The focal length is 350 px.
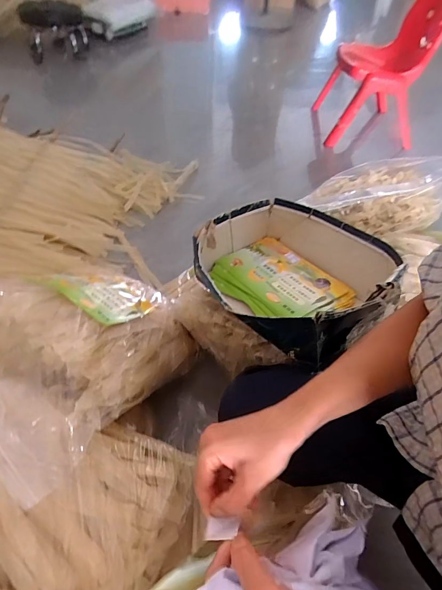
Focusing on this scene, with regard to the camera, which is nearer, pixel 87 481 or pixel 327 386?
pixel 327 386

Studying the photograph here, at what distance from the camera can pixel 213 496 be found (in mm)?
303

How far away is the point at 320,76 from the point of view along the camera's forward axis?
2336 mm

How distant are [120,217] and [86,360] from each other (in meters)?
0.690

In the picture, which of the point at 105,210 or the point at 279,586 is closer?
the point at 279,586

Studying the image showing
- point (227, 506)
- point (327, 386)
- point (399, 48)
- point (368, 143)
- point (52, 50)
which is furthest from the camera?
point (52, 50)

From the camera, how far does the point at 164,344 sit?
0.680 metres

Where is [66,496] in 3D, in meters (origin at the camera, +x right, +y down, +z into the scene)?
(-0.194, 0.252, 0.422)

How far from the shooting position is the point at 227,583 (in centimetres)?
24.1

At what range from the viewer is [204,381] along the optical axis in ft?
2.347

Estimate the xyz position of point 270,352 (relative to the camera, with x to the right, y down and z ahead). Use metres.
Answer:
(0.082, 0.096, 0.576)

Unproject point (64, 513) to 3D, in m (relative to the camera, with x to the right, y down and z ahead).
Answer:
(-0.191, 0.267, 0.410)

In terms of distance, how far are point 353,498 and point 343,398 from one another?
365mm

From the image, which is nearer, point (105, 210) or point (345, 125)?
point (105, 210)

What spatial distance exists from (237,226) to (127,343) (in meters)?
0.303

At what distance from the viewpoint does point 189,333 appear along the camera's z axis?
2.549 feet

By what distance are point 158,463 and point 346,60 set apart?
1495 millimetres

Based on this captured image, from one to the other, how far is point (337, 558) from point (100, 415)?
1.104 ft

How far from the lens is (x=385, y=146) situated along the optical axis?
173.3cm

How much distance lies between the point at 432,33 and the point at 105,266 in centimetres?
138.3

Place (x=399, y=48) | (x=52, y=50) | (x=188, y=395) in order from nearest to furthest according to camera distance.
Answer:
(x=188, y=395) < (x=399, y=48) < (x=52, y=50)

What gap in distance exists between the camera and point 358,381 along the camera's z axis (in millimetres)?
331

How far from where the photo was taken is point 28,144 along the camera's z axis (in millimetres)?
1182
